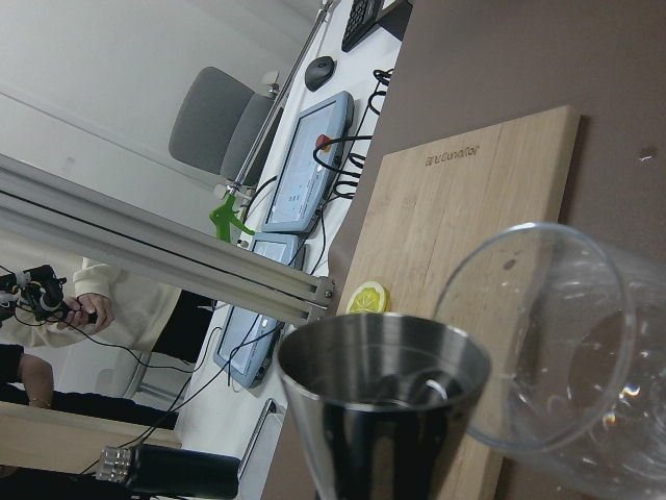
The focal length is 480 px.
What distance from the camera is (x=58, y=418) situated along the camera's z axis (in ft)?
3.34

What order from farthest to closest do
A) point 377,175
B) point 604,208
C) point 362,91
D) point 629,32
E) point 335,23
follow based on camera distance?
point 335,23, point 362,91, point 377,175, point 629,32, point 604,208

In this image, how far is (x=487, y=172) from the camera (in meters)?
0.42

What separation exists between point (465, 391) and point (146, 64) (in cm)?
258.5

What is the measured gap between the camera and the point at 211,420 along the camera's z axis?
1.02 meters

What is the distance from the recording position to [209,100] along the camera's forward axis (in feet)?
7.05

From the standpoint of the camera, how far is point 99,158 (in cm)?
224.9

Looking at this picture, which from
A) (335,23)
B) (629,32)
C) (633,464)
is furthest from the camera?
(335,23)

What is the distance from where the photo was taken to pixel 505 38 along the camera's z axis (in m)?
0.49

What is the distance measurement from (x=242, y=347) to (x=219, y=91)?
1.55m

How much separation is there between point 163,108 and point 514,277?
2.53 m

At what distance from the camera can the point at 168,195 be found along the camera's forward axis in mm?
2408

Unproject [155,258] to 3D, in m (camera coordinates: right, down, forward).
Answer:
(-0.177, 0.006, 0.481)

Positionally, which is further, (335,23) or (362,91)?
(335,23)

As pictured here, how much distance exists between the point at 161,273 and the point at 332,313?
195mm

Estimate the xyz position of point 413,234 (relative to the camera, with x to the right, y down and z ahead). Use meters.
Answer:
(0.079, -0.018, 0.477)

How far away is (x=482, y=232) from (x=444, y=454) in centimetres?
26.6

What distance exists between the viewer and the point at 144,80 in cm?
235.8

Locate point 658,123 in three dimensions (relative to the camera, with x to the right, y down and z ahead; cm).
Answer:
(22.0, -8.8, 32.7)

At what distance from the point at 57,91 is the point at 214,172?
2.556ft

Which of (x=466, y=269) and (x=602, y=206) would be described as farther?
(x=602, y=206)

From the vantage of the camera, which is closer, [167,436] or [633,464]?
[633,464]

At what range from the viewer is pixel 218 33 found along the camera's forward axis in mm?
2548
